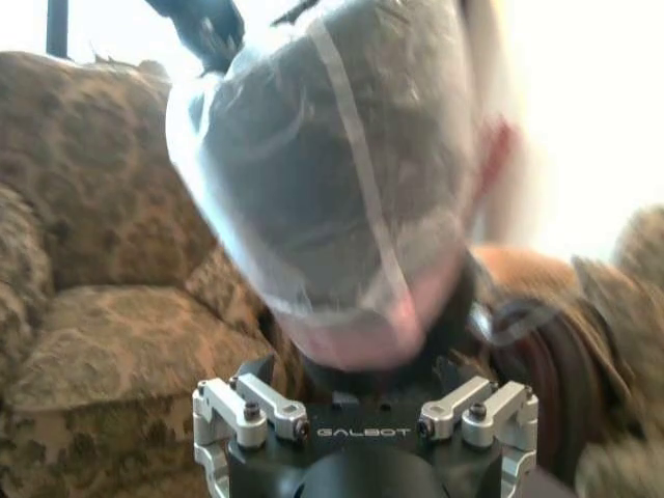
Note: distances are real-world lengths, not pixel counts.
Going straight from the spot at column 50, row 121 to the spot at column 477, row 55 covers 227.4 cm.
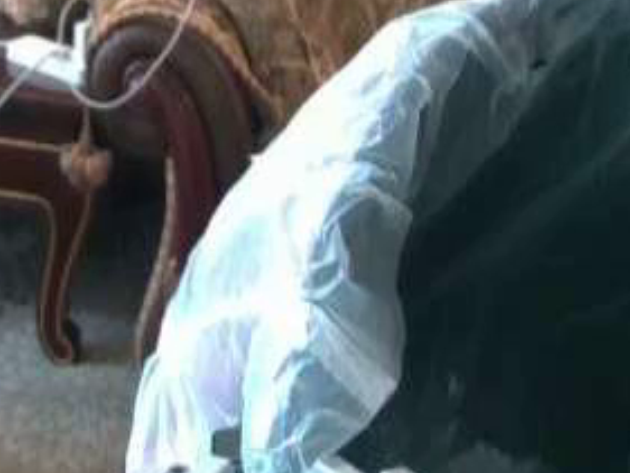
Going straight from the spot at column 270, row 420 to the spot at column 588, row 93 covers 12.5 cm.
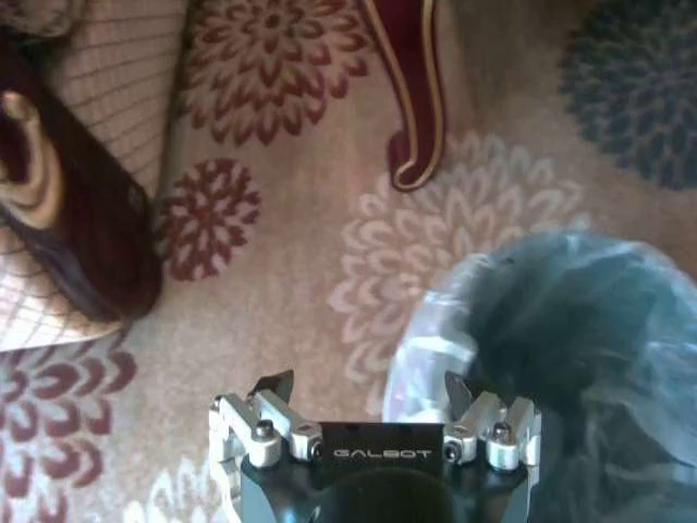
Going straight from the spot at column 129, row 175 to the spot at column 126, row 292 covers 15.9 cm.
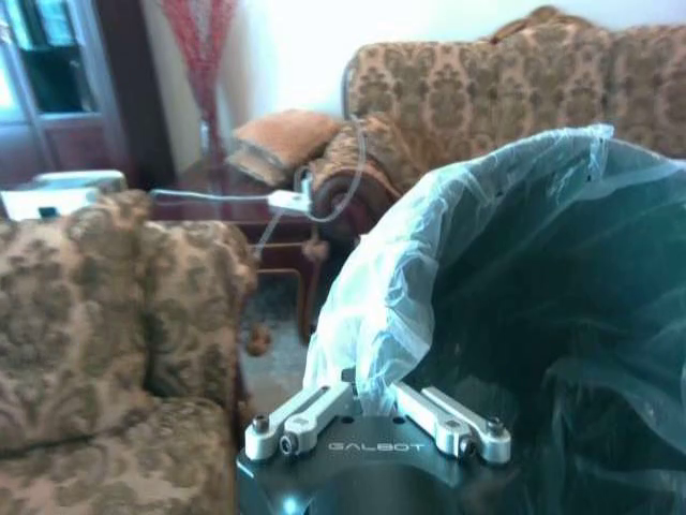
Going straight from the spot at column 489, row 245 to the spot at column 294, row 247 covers 125.5 cm.
